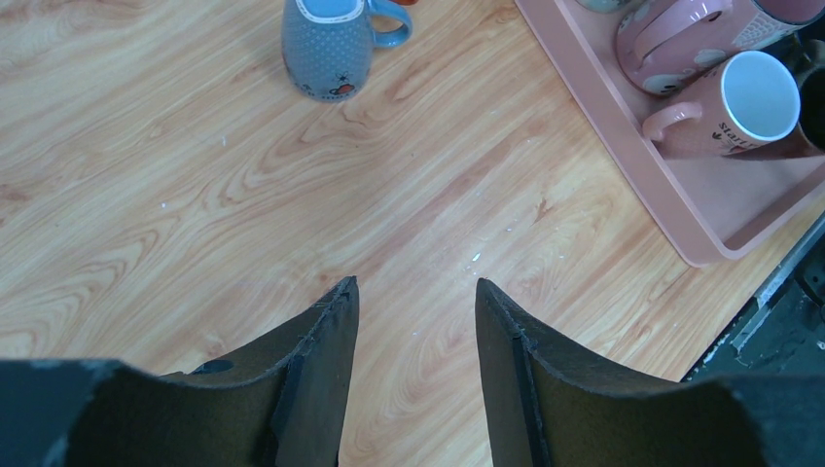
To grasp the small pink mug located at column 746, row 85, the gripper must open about 6.2 cm.
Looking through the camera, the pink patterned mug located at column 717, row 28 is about 29.1 cm away.
